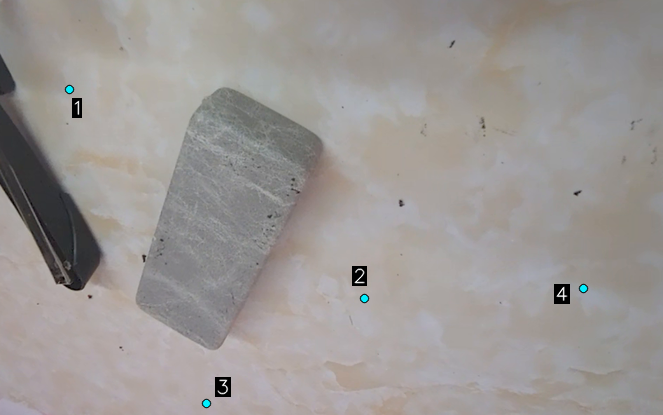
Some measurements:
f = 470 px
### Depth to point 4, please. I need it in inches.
Its depth is about 10.8 in.

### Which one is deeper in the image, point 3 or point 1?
The more distant is point 3.

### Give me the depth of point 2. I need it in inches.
Its depth is about 12.2 in.

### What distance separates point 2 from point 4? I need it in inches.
approx 4.6 in

